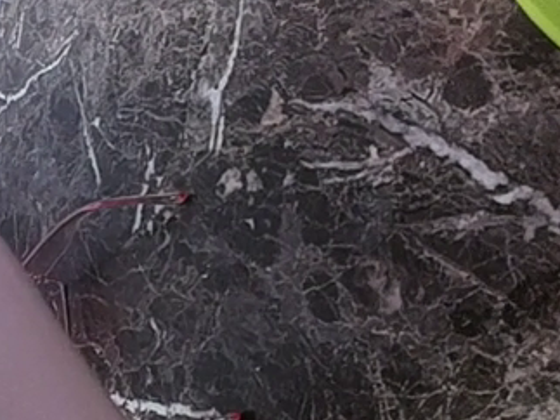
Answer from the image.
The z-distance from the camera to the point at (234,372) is 22.9cm.
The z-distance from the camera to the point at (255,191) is 23.4cm.
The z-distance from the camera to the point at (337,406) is 18.9cm.
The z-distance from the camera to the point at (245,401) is 22.2cm.
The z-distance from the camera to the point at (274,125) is 23.0cm.
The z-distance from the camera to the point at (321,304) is 20.1cm.
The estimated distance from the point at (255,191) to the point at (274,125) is 2.7cm.
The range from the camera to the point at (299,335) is 20.7cm.
